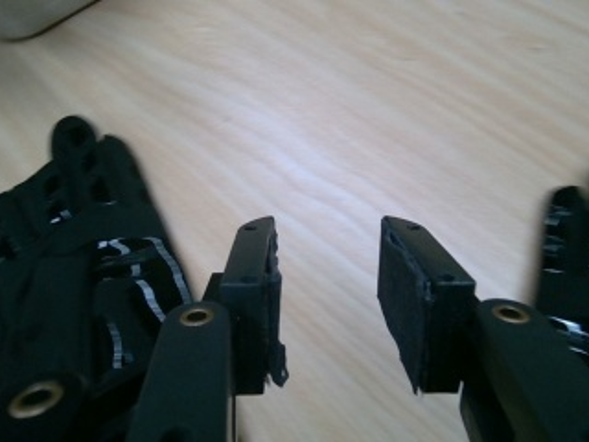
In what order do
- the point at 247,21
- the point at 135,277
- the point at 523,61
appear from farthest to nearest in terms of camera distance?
the point at 247,21, the point at 523,61, the point at 135,277

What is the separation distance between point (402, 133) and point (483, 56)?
0.090 metres

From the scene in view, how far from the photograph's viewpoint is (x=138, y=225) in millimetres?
211

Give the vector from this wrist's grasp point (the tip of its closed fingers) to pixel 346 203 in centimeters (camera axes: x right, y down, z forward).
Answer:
(2.1, -1.6, 11.3)

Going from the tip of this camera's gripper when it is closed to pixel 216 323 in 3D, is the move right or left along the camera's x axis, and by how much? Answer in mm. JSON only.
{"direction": "left", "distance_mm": 22}

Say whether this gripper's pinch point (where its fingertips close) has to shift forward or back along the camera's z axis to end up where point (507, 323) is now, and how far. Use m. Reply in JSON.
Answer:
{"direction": "back", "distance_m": 0.047}

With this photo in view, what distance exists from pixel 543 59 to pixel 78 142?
1.003 ft

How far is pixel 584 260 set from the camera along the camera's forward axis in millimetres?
190

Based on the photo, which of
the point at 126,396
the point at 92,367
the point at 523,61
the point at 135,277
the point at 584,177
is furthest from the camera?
the point at 523,61

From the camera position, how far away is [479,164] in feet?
0.765

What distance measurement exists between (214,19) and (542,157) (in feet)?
0.806

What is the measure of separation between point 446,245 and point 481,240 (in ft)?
0.063

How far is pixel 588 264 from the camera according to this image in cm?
18.8

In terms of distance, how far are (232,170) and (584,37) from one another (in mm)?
259

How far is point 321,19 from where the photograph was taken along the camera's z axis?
0.296m

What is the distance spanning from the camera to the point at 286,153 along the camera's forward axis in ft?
0.794

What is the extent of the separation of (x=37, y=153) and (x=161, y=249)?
11.8cm

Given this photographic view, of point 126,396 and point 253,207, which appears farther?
point 253,207

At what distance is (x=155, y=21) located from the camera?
0.304 meters

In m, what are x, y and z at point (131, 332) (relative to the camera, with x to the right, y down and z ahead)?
(-0.073, 0.050, 0.179)

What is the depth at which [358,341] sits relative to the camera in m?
0.192

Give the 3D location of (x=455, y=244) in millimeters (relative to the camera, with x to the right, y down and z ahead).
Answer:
(85, 12, 212)

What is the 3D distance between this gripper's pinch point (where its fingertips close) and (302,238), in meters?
0.105

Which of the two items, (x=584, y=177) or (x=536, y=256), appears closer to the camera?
(x=536, y=256)

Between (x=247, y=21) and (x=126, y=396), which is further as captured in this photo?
(x=247, y=21)

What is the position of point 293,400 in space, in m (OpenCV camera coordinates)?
(0.000, 0.082, 0.182)

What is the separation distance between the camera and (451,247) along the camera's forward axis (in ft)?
0.693
